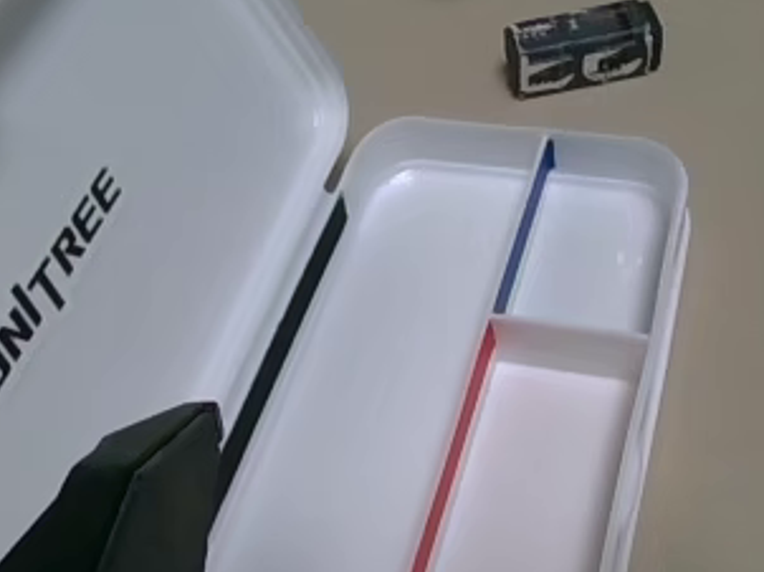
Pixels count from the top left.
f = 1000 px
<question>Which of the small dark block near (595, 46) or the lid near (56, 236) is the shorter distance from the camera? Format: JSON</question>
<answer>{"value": "lid"}</answer>
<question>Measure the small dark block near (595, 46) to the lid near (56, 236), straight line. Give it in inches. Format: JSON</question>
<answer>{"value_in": 6.4}</answer>
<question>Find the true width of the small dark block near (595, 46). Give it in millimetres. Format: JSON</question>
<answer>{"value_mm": 20}</answer>
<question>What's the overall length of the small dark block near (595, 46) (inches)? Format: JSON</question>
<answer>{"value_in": 1.7}</answer>
